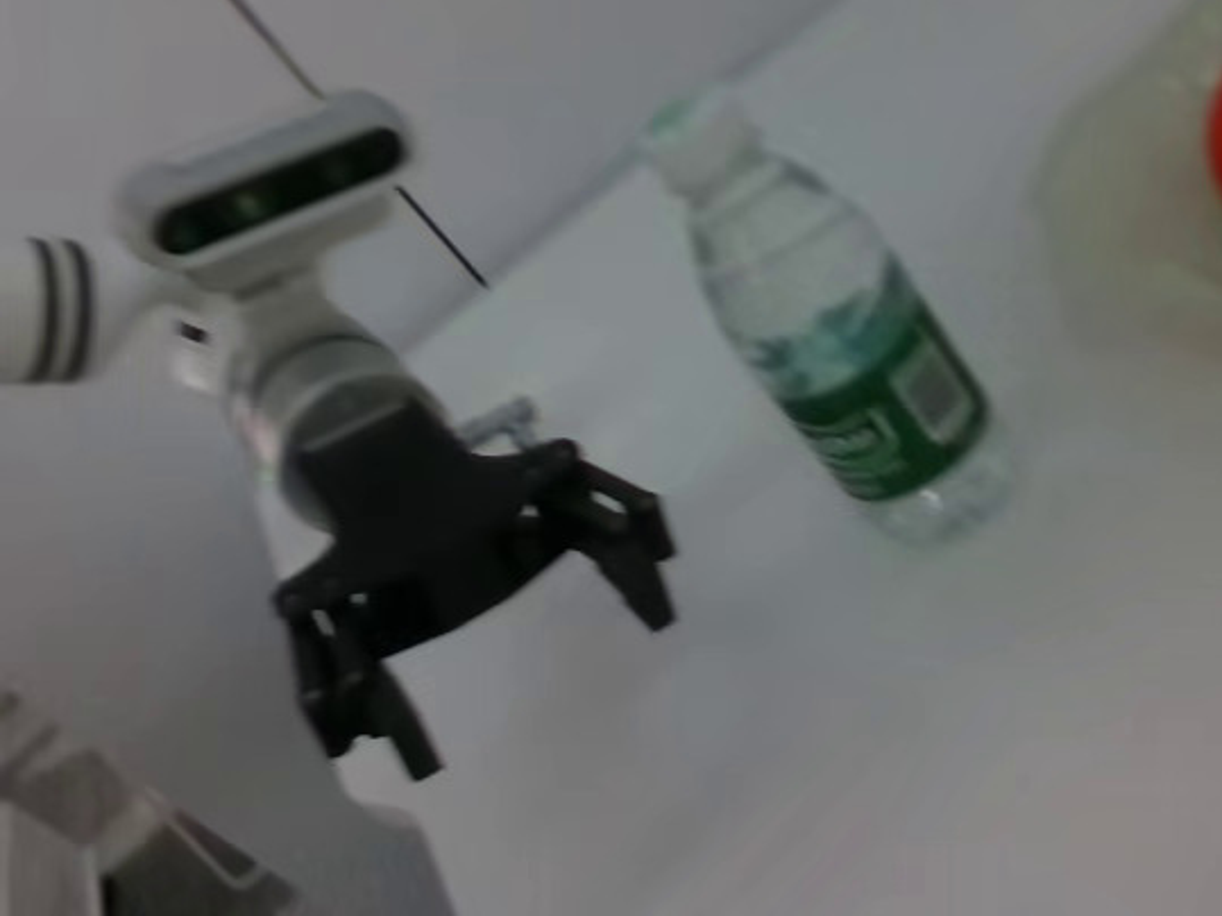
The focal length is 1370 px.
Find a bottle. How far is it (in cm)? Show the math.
Pixel: (837, 361)
Endpoints: (745, 363), (899, 260)
Size in the image = sqrt((899 - 745)^2 + (363 - 260)^2) = 185 px
Real size: about 6.0 cm
Depth = focal length * real size / size in the image = 1370 * 6.0 / 185 = 44.4 cm
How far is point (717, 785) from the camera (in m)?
0.455
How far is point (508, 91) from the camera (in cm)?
93.7
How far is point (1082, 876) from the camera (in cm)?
35.1
